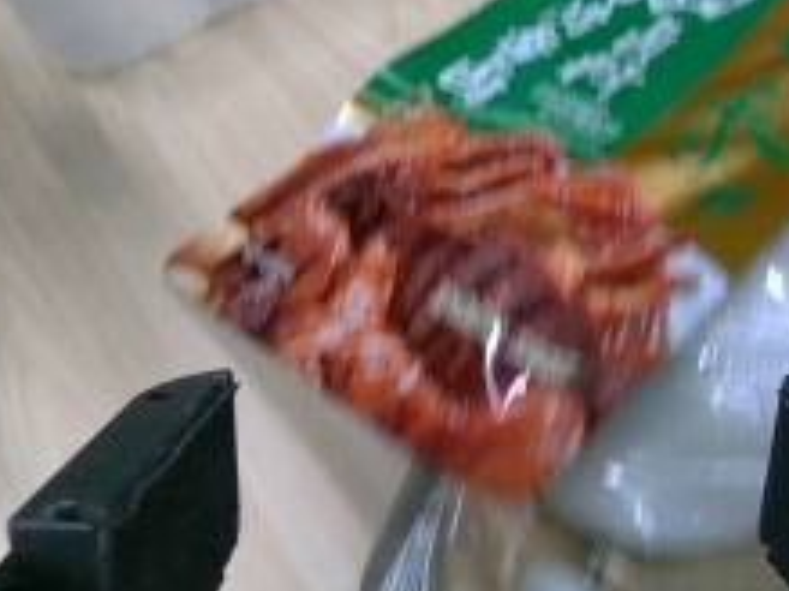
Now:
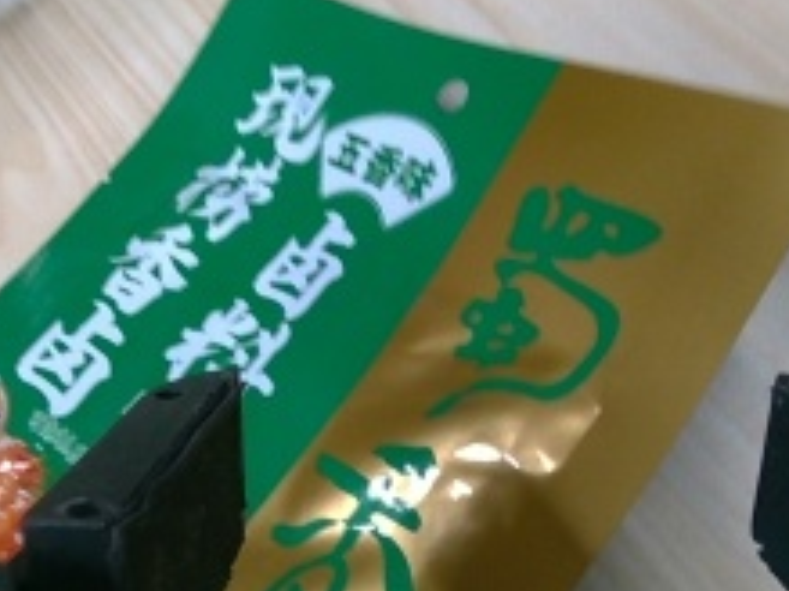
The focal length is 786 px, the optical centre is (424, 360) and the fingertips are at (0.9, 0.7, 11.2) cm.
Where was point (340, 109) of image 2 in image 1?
out of view
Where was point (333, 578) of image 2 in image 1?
[715, 141]
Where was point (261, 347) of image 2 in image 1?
[627, 73]
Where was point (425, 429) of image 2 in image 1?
[767, 80]
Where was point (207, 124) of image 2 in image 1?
out of view
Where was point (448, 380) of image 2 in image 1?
[772, 62]
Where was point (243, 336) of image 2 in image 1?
[611, 69]
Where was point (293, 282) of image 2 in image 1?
[641, 48]
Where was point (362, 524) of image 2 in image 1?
[730, 121]
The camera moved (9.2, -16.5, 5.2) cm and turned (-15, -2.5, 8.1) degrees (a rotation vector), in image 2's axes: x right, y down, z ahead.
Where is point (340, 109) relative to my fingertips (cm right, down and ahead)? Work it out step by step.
Same point in image 1: out of view, so can't triangulate
Depth by eye ≈ 18.1 cm
Right of the camera = (x − centre x) × depth / focal length = (340 − 424) × 18.1 / 786 = -1.9 cm
Down from the camera = (y − centre y) × depth / focal length = (109 − 360) × 18.1 / 786 = -5.8 cm
Offset = (right, down, depth) − fingertips = (-1.9, -5.8, 18.1) − (0.9, 0.7, 11.2) = (-2.8, -6.5, 6.9) cm
Would closing now pinch that exact spot? no
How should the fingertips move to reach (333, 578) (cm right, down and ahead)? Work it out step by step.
Same point in image 1: (715, 141)
Lens distortion: small
Without the rotation = (715, 141) rotated by (15, 2.5, -8.1) degrees = (740, -160)
Disparity in y = -160 − 578 = -738 px
Pixels from centre = -160 − 360 = -520 px
Depth = (focal length × move down − pixels from centre × move ahead) / disparity = (786 × (-16.5) − (-520) × 5.2) / (-738) = (-12969 − (-2704)) / (-738) = -10265 / (-738) = 13.9 cm
Right of the camera = (x − centre x) × depth / focal length = (333 − 424) × 13.9 / 786 = -1.6 cm
Down from the camera = (y − centre y) × depth / focal length = (578 − 360) × 13.9 / 786 = 3.9 cm
Offset = (right, down, depth) − fingertips = (-1.6, 3.9, 13.9) − (0.9, 0.7, 11.2) = (-2.5, 3.2, 2.7) cm
Would closing now pinch that exact spot? no
